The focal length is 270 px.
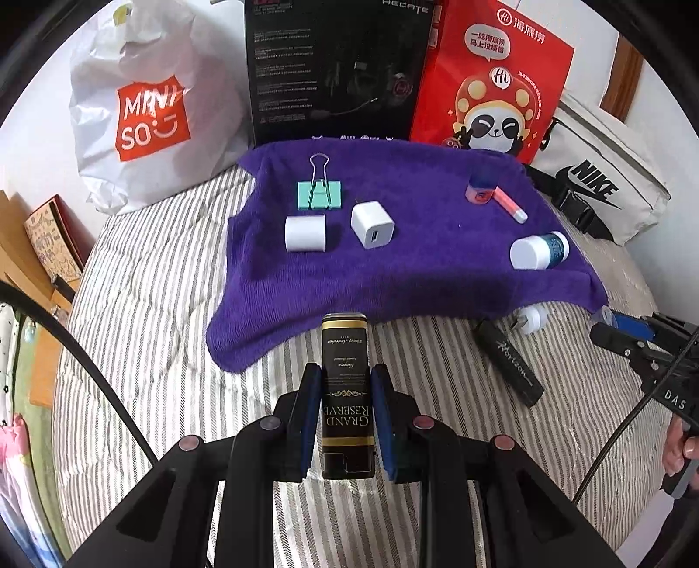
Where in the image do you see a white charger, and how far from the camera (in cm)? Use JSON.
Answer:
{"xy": [371, 225], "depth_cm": 20.3}

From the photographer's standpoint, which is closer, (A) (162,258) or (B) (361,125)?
(A) (162,258)

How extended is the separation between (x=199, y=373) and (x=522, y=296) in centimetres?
25.5

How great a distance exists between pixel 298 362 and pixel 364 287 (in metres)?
0.066

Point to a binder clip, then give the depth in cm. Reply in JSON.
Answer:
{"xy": [320, 192], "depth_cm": 23.9}

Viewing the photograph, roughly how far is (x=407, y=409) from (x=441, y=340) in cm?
11.5

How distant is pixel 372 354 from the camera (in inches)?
7.14

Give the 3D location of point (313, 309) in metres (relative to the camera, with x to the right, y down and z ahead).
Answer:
(-0.020, 0.004, 0.166)

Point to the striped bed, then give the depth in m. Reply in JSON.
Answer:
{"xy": [153, 306], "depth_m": 0.191}

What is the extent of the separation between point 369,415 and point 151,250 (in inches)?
10.28

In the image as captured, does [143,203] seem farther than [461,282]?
Yes

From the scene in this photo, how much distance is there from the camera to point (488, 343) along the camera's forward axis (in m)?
0.180

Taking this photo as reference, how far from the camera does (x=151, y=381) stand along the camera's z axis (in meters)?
0.158

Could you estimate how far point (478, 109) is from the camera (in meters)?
0.254

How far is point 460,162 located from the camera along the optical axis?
0.290 metres

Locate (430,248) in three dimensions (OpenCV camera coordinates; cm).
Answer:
(7.6, -4.9, 22.8)

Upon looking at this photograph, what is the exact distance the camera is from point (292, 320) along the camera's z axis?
0.170 meters

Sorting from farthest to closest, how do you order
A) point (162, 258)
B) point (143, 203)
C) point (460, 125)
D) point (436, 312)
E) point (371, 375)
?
point (460, 125)
point (143, 203)
point (162, 258)
point (436, 312)
point (371, 375)

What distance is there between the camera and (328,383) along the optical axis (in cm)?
11.6

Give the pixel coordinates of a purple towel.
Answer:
(415, 271)

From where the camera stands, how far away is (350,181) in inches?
10.76

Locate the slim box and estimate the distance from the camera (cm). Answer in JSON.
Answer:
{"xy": [347, 385], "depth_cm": 11.5}
